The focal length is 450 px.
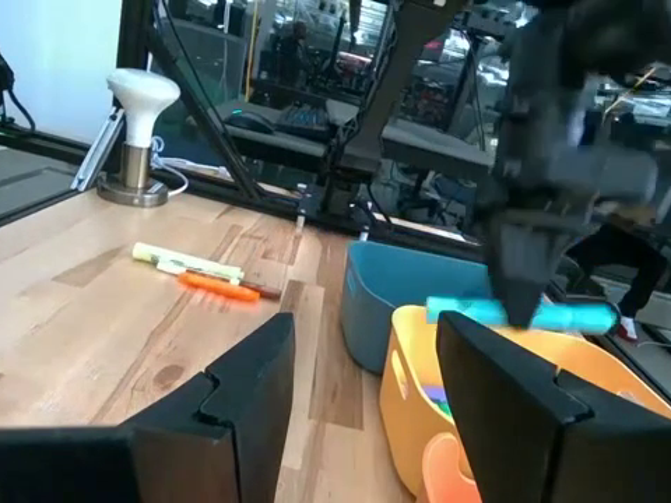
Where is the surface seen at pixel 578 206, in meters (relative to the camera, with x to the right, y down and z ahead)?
(0.140, -0.026, 0.266)

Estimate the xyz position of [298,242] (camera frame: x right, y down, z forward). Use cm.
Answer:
(-5.5, -1.3, 66.8)

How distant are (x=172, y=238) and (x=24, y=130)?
1.357ft

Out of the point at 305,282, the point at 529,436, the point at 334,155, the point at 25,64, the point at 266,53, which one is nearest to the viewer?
the point at 529,436

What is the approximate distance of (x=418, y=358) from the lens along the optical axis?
38.0cm

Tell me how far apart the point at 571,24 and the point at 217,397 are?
0.300m

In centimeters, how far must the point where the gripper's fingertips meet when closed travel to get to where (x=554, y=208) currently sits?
20.7

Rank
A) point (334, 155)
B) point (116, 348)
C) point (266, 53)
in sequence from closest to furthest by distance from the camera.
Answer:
point (116, 348), point (334, 155), point (266, 53)

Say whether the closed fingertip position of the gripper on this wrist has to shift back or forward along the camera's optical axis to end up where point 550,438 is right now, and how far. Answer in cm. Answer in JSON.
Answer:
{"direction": "back", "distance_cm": 4.7}

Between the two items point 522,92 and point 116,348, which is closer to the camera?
point 522,92

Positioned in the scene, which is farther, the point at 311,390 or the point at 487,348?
the point at 311,390

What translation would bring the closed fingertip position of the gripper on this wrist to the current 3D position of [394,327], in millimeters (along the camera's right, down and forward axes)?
(36, 37, 228)

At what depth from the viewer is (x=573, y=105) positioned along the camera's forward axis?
0.851 ft

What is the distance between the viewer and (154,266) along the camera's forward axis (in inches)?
19.17

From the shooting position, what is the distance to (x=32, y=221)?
1.655 ft

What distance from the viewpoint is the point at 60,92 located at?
2.812 meters

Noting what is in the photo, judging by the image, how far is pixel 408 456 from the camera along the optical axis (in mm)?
291

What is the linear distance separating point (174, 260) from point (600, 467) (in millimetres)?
487

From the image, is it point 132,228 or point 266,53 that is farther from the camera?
point 266,53

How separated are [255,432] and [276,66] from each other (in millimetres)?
3369

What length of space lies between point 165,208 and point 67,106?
2.816 meters

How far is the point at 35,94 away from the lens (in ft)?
8.907

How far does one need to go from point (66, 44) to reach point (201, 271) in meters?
3.006

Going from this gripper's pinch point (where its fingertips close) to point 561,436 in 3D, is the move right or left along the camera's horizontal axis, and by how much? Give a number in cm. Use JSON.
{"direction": "right", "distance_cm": 2.2}

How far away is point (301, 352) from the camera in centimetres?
41.2

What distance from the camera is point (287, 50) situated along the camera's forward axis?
10.217ft

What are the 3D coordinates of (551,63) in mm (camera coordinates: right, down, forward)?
(131, -115, 279)
